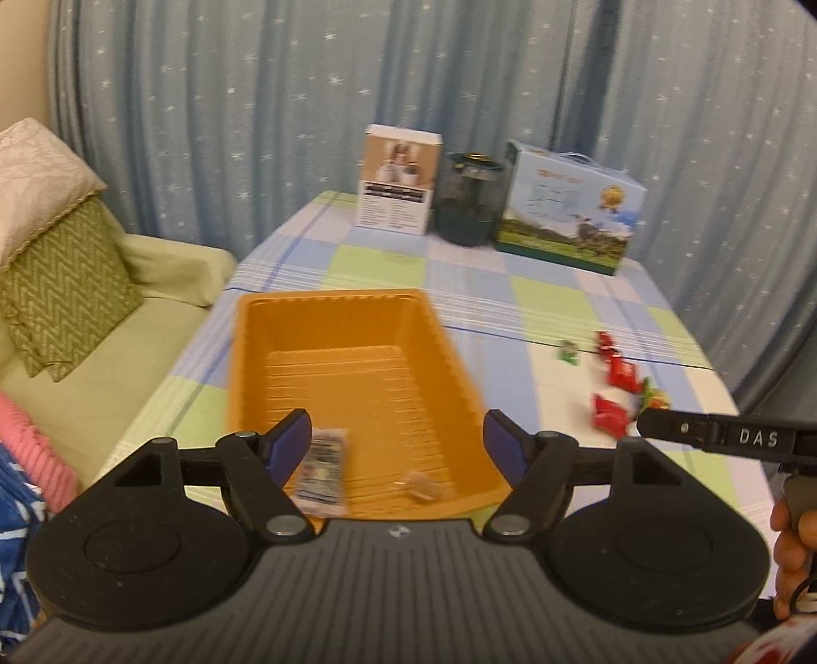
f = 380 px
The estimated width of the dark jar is 12.5 cm.
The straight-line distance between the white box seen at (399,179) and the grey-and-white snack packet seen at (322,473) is 53.3 cm.
